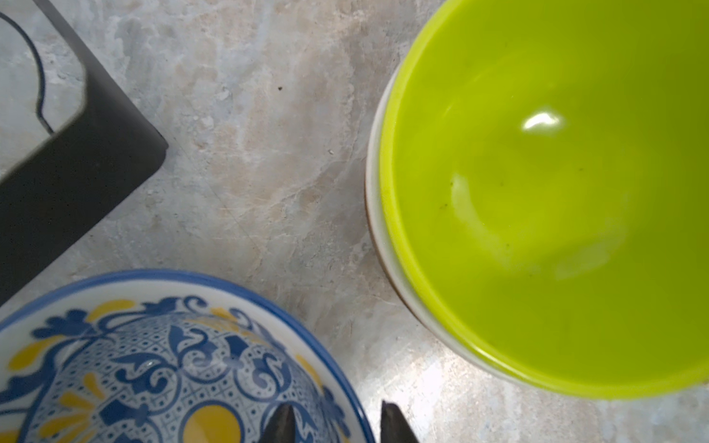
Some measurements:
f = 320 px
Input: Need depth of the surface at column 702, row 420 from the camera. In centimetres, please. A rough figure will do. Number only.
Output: 17
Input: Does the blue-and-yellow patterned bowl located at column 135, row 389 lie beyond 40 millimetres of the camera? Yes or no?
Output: Yes.
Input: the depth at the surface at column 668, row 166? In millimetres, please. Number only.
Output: 113
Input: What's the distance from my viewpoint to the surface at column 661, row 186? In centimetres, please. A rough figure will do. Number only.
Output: 11
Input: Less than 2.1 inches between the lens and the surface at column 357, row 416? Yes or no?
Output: No.
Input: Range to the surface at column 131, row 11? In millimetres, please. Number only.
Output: 162
